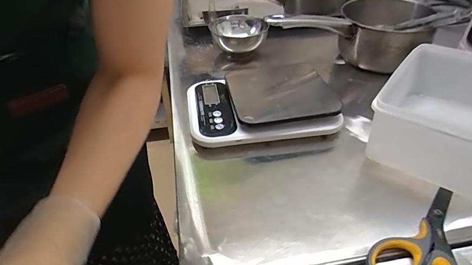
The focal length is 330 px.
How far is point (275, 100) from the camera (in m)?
0.452
